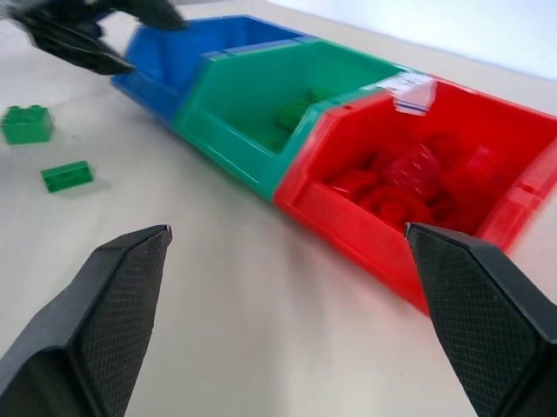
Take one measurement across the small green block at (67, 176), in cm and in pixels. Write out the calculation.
Actual span ≈ 1.7 cm
Opposite edges: (64, 165), (70, 187)
Span in the image = √((70 - 64)² + (187 - 165)²) = 23 px
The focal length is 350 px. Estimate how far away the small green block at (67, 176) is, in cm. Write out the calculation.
Distance from the camera = focal length × actual span / span in the image = 350 × 1.7 / 23 = 25.9 cm
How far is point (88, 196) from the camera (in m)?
0.252
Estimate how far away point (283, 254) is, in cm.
22.0
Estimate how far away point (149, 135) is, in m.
0.325
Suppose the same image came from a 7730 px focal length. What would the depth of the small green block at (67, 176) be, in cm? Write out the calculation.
Distance from the camera = focal length × actual span / span in the image = 7730 × 1.7 / 23 = 571.3 cm
